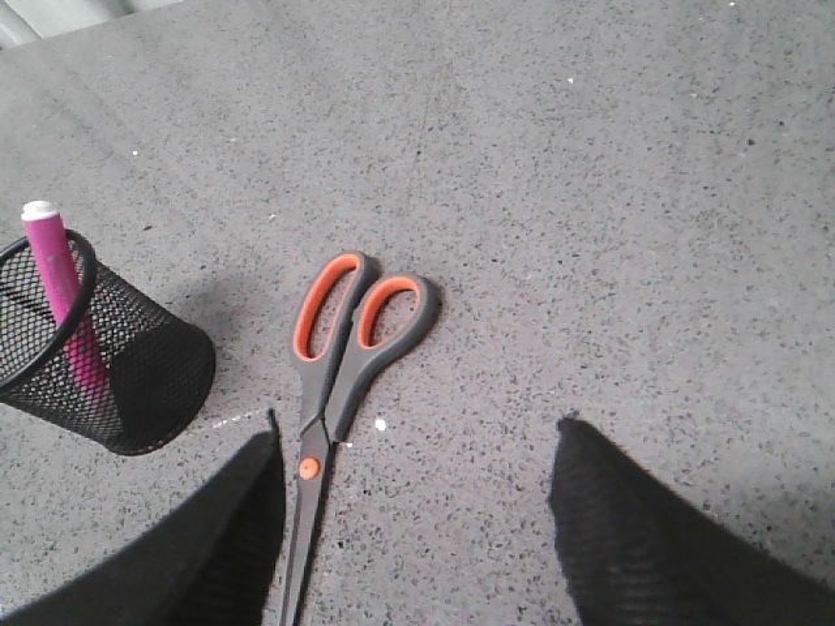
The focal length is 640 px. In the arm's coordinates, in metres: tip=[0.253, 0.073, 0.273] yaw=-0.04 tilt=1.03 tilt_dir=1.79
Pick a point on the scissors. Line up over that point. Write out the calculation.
Scissors: pixel (337, 377)
Spot straight below the gripper: (597, 609)
Gap right in the picture ~ -0.106 m
Gap up in the picture ~ 0.113 m
Picture right, in the arm's axes = (cos(yaw), sin(yaw)) = (cos(-0.04), sin(-0.04)) = (0.999, -0.040)
Picture up, in the arm's axes = (-sin(yaw), cos(yaw)) = (0.040, 0.999)
Move = gap right * picture right + gap up * picture up = -0.106 * (0.999, -0.040) + 0.113 * (0.040, 0.999) = (-0.101, 0.117) m
New position = tip + move = (0.253, 0.073) + (-0.101, 0.117) = (0.152, 0.190) m
Length of the move = sqrt((-0.101)**2 + 0.117**2) = 0.155 m
Lined up before moving (within 0.02 m)? 0.155 >= 0.02, so no
